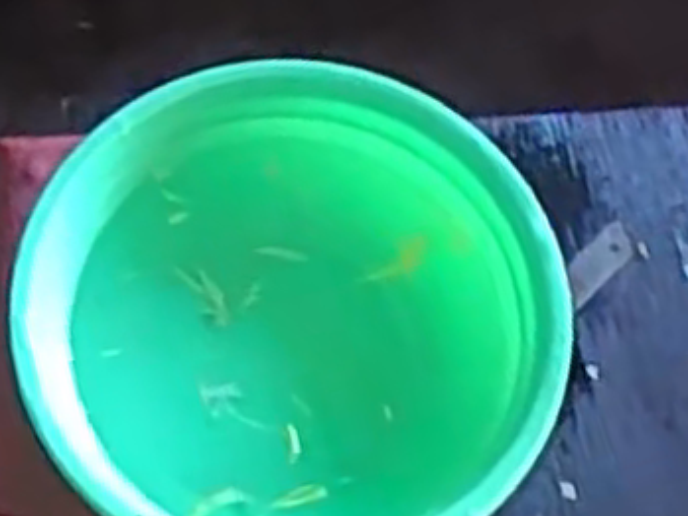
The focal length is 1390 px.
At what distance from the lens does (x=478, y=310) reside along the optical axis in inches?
25.21

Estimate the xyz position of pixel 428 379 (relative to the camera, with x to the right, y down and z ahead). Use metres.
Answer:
(0.038, 0.054, 0.639)

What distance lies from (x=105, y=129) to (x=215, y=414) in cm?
14.0

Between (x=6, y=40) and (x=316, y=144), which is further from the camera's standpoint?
(x=6, y=40)

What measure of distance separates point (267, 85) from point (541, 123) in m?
0.165

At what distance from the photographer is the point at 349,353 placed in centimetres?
64.9

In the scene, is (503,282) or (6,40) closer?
(503,282)

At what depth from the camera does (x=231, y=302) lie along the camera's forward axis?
2.153ft

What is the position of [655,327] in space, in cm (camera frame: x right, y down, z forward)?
(15.1, 3.3, 69.8)

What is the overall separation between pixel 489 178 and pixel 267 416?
0.488 ft

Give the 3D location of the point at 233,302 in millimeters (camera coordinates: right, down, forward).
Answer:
(-52, 21, 656)

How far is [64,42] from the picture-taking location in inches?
65.34

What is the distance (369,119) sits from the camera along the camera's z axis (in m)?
0.650

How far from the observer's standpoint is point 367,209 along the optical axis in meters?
0.655

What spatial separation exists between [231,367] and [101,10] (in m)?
1.076

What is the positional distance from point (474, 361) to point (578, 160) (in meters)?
0.151

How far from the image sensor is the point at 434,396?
63.6cm

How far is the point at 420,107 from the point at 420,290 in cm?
8.5

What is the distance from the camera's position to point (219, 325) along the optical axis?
2.142 feet

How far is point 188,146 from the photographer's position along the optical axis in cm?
65.2
